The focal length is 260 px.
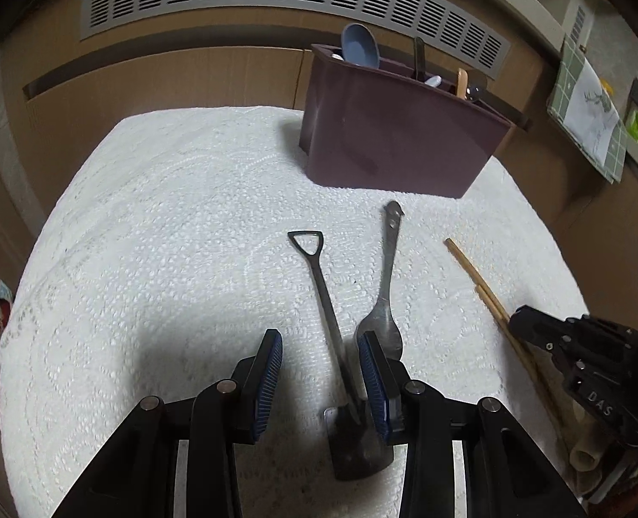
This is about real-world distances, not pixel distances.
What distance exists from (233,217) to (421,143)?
0.156m

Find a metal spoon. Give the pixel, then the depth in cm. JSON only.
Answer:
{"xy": [387, 287], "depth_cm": 16.2}

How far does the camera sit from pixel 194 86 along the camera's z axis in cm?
24.7

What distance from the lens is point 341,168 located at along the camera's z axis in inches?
7.80

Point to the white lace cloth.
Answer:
(148,236)

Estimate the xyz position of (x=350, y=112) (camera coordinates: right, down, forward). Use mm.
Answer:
(21, -100, 158)

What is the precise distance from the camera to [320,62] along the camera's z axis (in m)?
0.154

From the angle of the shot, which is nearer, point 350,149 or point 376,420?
point 376,420

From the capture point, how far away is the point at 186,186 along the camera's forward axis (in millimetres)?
180

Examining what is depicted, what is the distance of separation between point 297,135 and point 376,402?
0.846 feet

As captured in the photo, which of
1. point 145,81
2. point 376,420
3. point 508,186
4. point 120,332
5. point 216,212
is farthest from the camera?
point 508,186

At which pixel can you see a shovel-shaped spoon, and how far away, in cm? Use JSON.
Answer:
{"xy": [325, 296], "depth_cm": 14.8}

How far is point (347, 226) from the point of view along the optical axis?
0.188m

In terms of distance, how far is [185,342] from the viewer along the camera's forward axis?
0.379 feet

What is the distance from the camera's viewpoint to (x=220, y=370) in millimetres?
112

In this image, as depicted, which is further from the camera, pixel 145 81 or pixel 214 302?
pixel 145 81

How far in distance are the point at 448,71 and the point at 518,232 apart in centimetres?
24.3

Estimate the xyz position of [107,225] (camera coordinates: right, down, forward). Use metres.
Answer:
(-0.152, -0.026, 0.143)

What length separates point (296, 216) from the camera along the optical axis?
183 mm

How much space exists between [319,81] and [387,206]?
0.115m
